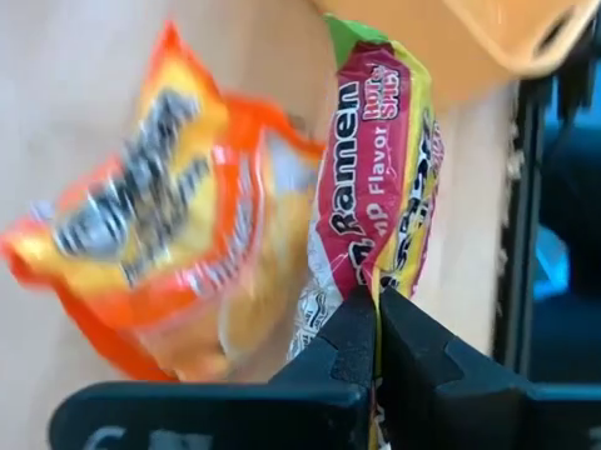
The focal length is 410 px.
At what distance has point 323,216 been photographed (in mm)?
106

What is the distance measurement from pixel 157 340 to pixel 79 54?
143 millimetres

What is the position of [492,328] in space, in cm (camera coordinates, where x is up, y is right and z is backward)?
(-6.7, 12.5, -25.3)

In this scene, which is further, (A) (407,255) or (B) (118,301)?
(B) (118,301)

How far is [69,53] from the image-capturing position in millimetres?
200

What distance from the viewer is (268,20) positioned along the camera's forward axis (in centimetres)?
23.5

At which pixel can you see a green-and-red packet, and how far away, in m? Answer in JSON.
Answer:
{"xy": [380, 188], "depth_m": 0.100}

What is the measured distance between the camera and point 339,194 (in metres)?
0.10

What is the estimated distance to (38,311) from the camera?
18.0 cm

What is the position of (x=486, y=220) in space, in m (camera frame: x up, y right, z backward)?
(0.003, 0.125, -0.263)

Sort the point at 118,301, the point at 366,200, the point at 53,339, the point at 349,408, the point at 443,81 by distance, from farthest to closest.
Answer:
1. the point at 443,81
2. the point at 53,339
3. the point at 118,301
4. the point at 366,200
5. the point at 349,408

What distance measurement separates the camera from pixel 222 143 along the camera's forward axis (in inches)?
6.69

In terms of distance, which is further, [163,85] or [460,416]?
[163,85]

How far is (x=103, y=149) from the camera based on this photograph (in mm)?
198

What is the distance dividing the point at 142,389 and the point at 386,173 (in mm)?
78

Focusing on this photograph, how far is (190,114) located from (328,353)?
127 mm

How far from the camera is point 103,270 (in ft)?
0.48

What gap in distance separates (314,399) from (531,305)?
27.9cm
